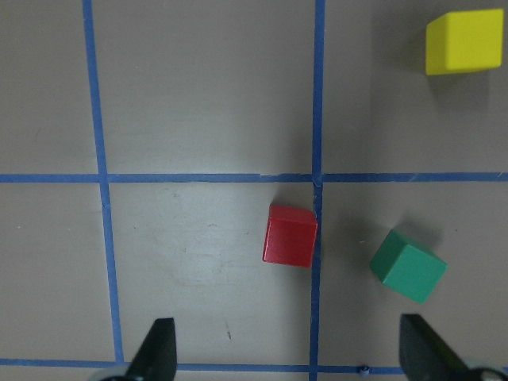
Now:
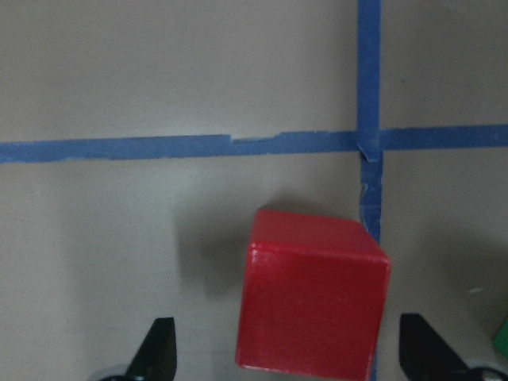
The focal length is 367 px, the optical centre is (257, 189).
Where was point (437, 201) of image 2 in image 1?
[345, 203]
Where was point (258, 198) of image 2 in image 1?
[270, 199]
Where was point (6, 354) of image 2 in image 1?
[157, 264]
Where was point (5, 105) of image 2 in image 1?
[167, 158]
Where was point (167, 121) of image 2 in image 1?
[234, 167]
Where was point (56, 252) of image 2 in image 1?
[183, 220]
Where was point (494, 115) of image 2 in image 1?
[367, 169]
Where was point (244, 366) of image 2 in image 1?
[265, 261]
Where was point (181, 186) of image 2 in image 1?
[238, 194]
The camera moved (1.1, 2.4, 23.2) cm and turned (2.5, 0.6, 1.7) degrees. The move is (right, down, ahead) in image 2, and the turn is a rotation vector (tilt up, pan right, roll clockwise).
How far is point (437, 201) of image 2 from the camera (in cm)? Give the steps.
Match in image 1: (345, 203)
Lens distortion: small
Without the rotation = (345, 203) rotated by (-2.5, -0.6, -1.7) degrees = (342, 216)
Disparity in x = 342 - 437 = -95 px
Pixels from centre = 342 - 257 = 85 px
Depth = (focal length * move right - pixels from centre * move ahead) / disparity = (367 * 1.1 - 85 * 23.2) / (-95) = (403.7 - 1972) / (-95) = -1568.3 / (-95) = 16.5 cm
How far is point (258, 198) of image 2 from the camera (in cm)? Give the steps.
Match in image 1: (270, 199)
Lens distortion: small
Without the rotation = (270, 199) rotated by (-2.5, -0.6, -1.7) degrees = (267, 215)
Disparity in y = 215 - 198 = 17 px
Pixels from centre = 215 - 189 = 26 px
Depth = (focal length * move down - pixels from centre * move ahead) / disparity = (367 * 2.4 - 26 * 23.2) / 17 = (880.8 - 603.2) / 17 = 277.6 / 17 = 16.3 cm
